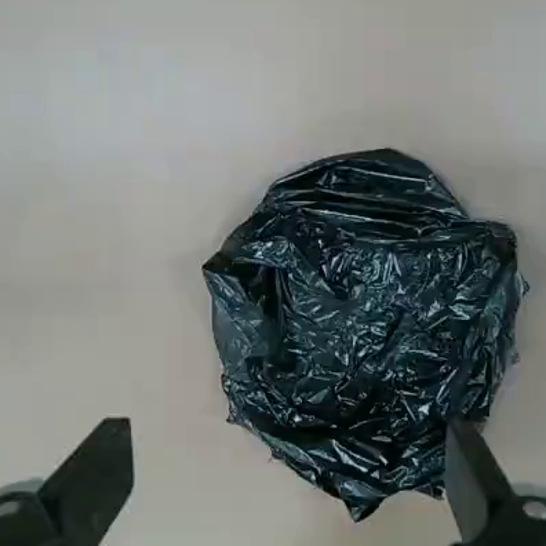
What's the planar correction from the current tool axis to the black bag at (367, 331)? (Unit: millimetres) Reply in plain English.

Shift 53 millimetres to the right and 90 millimetres down.

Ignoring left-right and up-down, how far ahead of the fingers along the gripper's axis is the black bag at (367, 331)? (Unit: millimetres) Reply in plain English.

The black bag: 436 millimetres.

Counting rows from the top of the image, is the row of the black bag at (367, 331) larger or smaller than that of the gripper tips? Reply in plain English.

The row number is smaller for the black bag at (367, 331).

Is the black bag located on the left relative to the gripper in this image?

no

